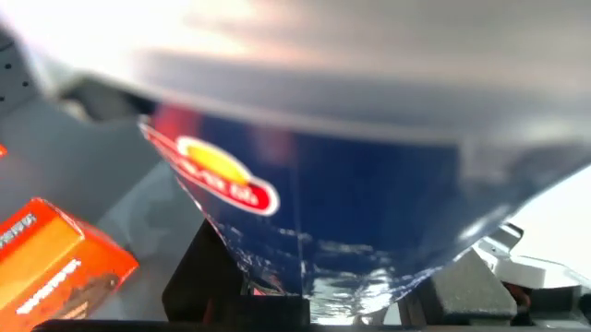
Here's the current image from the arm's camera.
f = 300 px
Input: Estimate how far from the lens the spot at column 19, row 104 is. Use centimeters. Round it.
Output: Maybe 30cm.
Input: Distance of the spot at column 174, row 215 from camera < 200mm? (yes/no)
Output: No
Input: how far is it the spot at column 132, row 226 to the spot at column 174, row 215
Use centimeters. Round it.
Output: About 4cm.
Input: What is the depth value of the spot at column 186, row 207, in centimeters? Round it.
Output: That's 29cm.
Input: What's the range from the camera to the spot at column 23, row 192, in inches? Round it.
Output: Around 11in.
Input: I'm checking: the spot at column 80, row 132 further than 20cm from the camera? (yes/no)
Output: Yes
